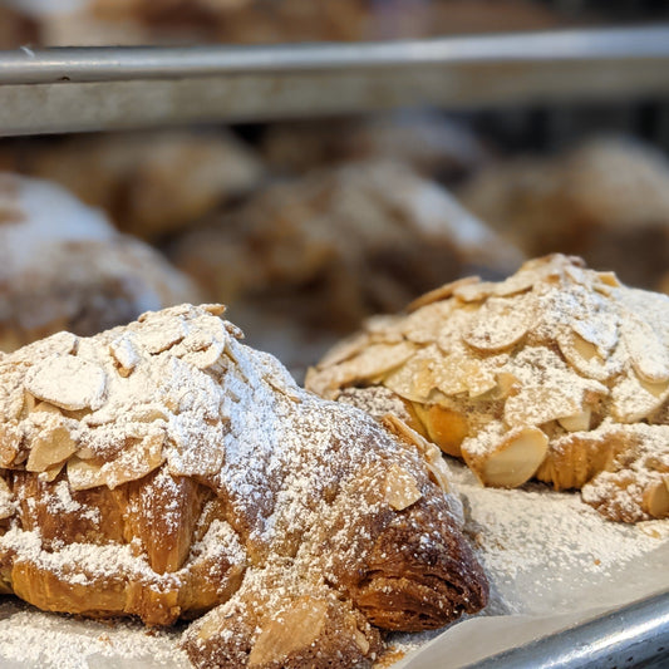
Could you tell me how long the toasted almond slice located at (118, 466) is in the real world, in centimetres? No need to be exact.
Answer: 2 cm
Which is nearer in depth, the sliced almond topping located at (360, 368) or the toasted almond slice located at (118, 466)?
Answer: The toasted almond slice
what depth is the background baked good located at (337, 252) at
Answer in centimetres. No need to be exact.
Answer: 46 cm
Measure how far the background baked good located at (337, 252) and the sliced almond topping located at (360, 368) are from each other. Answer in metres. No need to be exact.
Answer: 0.16 m
